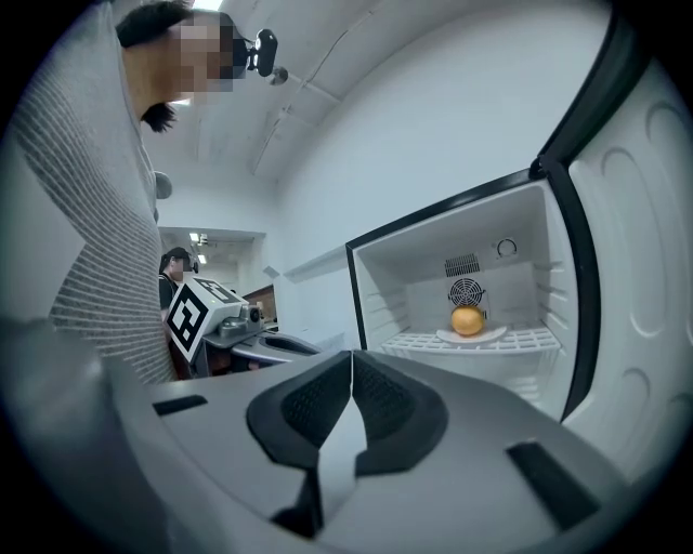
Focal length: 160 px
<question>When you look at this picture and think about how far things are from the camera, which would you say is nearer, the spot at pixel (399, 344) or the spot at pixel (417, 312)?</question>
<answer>the spot at pixel (399, 344)</answer>
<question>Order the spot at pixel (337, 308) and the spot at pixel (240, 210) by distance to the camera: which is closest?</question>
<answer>the spot at pixel (337, 308)</answer>
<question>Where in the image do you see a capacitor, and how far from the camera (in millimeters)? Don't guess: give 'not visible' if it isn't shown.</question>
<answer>not visible</answer>
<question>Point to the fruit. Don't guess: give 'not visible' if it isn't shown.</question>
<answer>(468, 319)</answer>
